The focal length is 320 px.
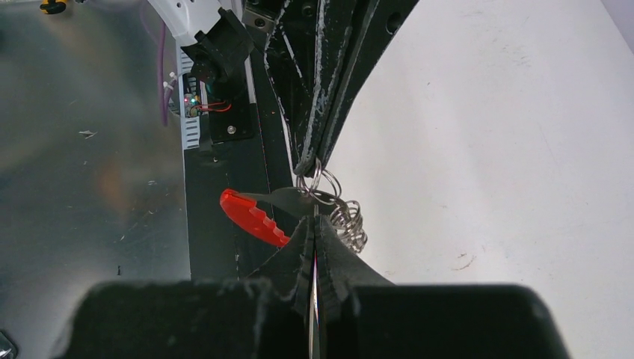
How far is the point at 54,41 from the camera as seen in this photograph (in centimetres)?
57.3

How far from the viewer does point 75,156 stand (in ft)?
1.664

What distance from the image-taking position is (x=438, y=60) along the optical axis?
0.597 m

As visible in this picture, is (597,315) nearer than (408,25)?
Yes

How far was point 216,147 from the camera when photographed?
52.1 cm

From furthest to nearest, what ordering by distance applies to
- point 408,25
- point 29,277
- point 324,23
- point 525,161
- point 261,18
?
point 408,25 > point 525,161 > point 29,277 > point 261,18 > point 324,23

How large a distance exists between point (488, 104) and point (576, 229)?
9.71 inches

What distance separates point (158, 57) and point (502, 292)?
662 millimetres

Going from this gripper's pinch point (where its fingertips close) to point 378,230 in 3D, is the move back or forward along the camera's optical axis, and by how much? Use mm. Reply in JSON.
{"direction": "forward", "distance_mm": 342}

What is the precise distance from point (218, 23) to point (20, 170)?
0.387m

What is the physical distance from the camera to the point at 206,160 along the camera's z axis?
1.684 ft

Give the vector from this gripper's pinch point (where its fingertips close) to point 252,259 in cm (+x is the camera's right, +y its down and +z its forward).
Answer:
(-9.4, 9.5, 31.9)

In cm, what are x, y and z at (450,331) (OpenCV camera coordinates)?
(1.2, 1.4, 3.0)

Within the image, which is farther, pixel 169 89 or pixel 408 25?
pixel 408 25

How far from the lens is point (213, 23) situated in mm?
431

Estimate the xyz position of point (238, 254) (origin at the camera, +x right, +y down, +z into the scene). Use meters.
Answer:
(-0.115, 0.106, 0.470)

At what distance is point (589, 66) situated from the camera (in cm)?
60.9

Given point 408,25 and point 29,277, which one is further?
point 408,25

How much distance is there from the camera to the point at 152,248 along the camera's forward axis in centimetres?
46.7

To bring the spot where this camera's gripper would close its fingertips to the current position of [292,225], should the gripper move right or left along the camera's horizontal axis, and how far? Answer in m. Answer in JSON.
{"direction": "left", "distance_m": 0.037}

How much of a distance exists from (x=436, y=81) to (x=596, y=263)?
38.4cm

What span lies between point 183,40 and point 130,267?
0.324 m

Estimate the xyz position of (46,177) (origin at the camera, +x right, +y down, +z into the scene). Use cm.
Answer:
(-42.0, -0.7, 49.5)

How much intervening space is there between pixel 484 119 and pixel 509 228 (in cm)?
19.3

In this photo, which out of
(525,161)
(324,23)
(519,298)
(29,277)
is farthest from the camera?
(525,161)

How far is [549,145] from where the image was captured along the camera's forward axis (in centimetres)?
55.2

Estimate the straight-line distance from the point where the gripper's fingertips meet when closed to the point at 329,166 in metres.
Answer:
0.375
